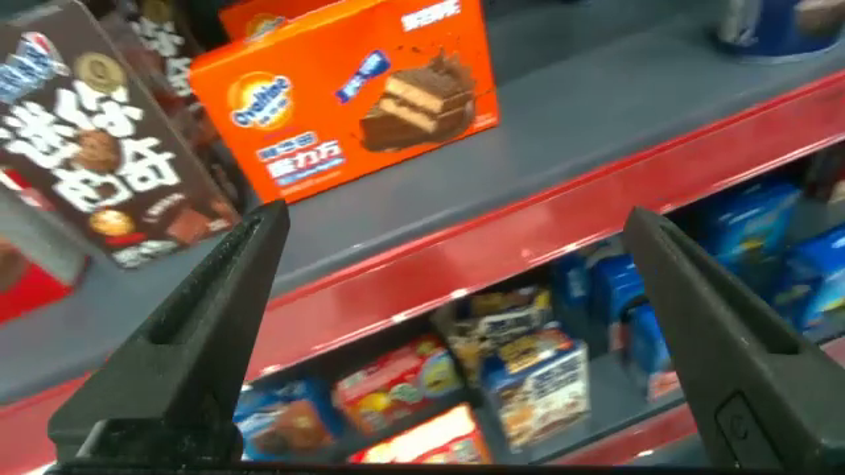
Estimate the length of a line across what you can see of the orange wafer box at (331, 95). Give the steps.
Real size ≈ 17.0 cm
Edge pixels: (223, 137), (484, 37)
Size in pixels = √((484 − 223)² + (137 − 37)²) = 280 px
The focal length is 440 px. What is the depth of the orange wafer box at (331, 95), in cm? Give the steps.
Distance from the camera = focal length × real size ÷ size in pixels = 440 × 17.0 ÷ 280 = 26.7 cm
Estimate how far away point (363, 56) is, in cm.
25.5
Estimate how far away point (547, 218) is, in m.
0.248
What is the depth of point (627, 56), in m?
0.338
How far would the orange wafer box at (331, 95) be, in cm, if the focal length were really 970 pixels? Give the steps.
Distance from the camera = focal length × real size ÷ size in pixels = 970 × 17.0 ÷ 280 = 58.9 cm
